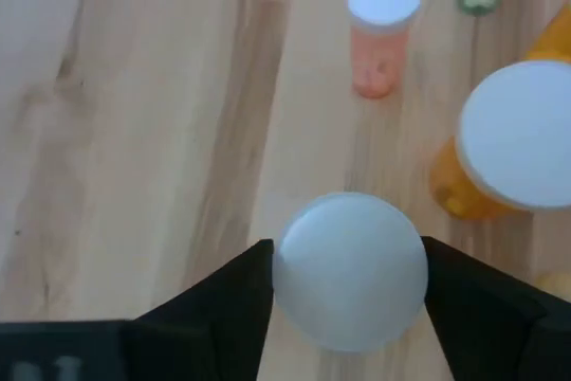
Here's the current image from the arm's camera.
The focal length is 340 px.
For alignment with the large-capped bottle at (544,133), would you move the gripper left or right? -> right
